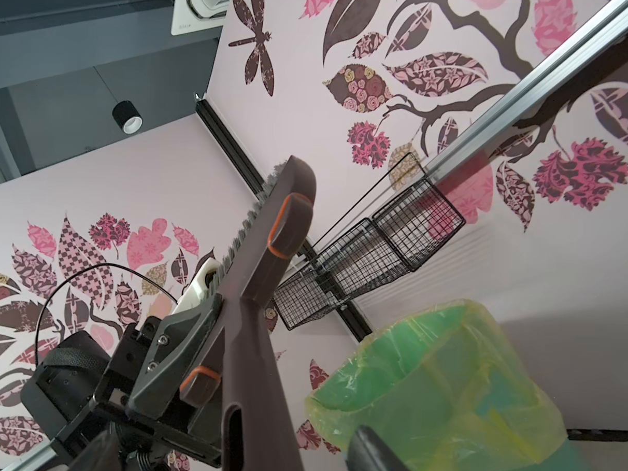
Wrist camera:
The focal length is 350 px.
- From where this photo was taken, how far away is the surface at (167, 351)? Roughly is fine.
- It's roughly 21 cm from the lens.
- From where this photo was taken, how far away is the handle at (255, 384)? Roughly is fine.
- It's roughly 11 cm from the lens.
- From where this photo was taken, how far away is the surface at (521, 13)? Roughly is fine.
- It's roughly 49 cm from the lens.
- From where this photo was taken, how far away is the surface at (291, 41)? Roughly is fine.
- It's roughly 70 cm from the lens.
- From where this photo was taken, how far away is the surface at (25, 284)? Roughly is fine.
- It's roughly 57 cm from the lens.
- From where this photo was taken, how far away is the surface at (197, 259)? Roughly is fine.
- It's roughly 77 cm from the lens.
